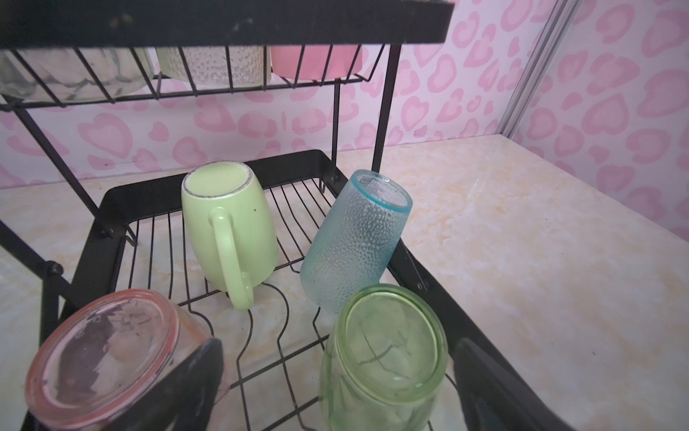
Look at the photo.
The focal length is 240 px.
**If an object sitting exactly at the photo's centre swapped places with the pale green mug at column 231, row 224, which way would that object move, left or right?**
left

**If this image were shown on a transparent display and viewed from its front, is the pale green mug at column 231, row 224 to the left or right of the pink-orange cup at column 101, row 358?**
right

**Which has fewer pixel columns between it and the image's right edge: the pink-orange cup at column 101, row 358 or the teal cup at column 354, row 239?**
the teal cup

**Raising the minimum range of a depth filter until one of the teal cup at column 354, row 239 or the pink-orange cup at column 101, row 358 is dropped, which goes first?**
the pink-orange cup

